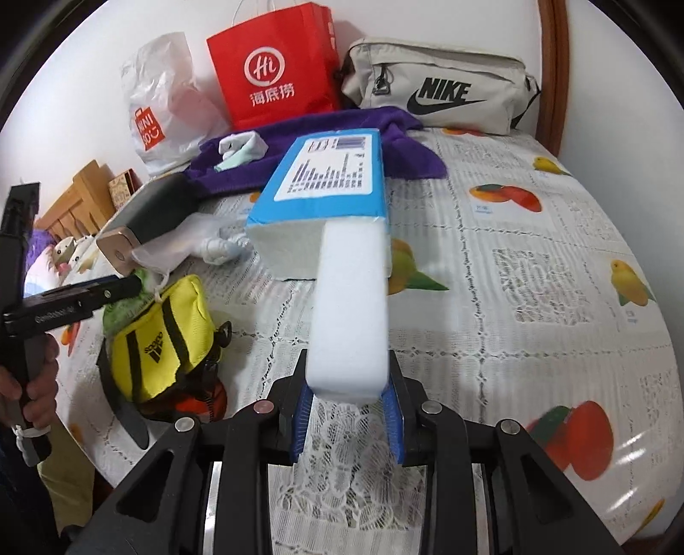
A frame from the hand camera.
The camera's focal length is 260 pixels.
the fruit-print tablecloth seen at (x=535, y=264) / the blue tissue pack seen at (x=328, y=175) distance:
17 centimetres
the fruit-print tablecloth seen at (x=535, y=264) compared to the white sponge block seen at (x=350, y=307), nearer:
The white sponge block
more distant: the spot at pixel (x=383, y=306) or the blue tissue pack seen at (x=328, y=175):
The blue tissue pack seen at (x=328, y=175)
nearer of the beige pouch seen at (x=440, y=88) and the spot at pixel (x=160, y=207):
The spot at pixel (x=160, y=207)
